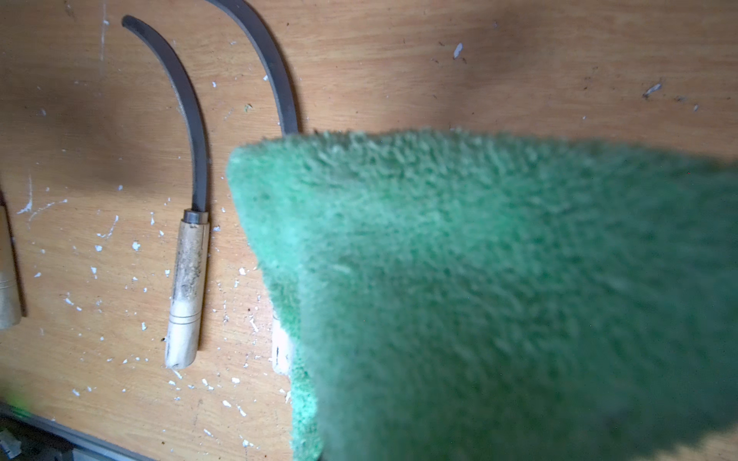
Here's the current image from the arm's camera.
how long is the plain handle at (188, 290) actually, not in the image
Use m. 0.127
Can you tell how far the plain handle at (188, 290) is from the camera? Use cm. 22.1
